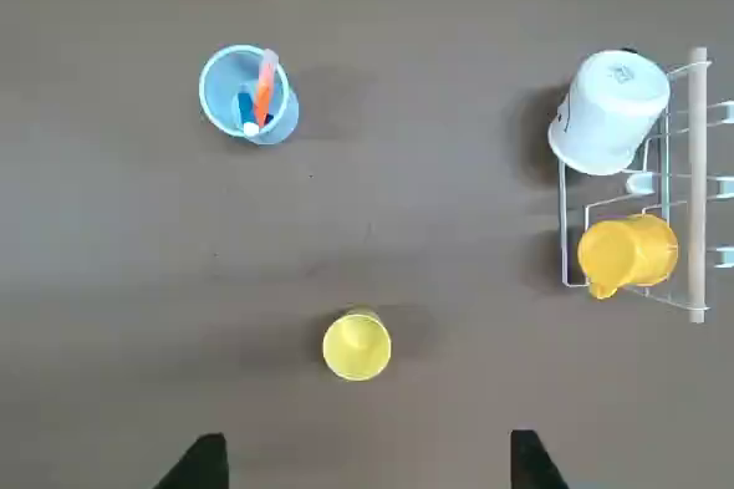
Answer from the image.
[request] From the camera's view, which side of the white mug, right or left, is nearer to the gripper?
[reply] left
[request] To blur out the white mug for privacy, which half of the image can stay sharp, left or right?
[reply] left
[request] Is more or less of the yellow IKEA cup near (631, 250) found on the photo's right half than on its left half?
[reply] more
[request] If the image were mistakenly rotated 180 degrees, which side of centre would the yellow IKEA cup land on, left or right?
[reply] left
